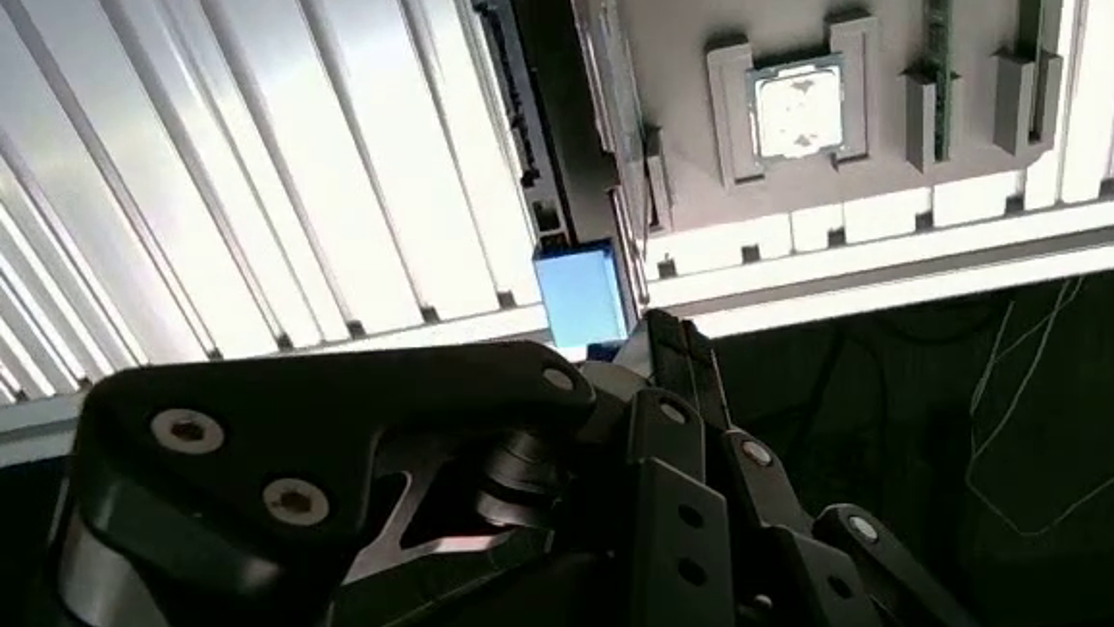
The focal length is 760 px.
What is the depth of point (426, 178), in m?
0.340
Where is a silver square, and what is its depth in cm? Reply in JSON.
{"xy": [796, 109], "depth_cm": 30.0}
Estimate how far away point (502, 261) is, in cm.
36.2
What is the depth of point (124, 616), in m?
0.072
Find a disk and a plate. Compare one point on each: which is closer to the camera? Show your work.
Disk: at (579, 296), depth ≈ 19.7 cm
Plate: at (673, 39), depth ≈ 29.8 cm
Depths: 19.7 < 29.8
Closer to the camera: disk
